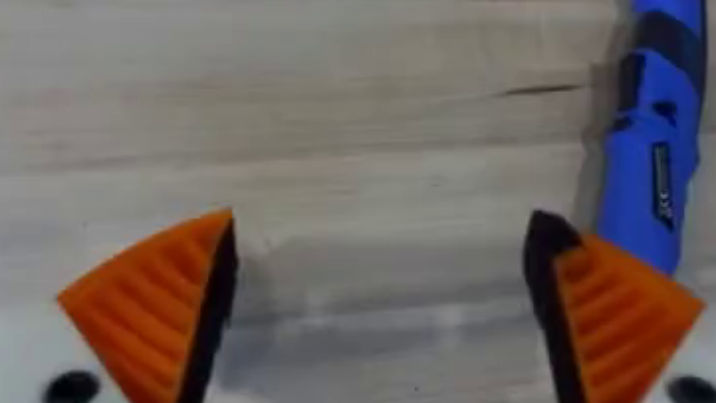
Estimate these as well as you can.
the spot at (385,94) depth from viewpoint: 16.7 inches
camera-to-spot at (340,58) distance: 16.6 inches
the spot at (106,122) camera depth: 15.6 inches
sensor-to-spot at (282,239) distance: 15.8 inches
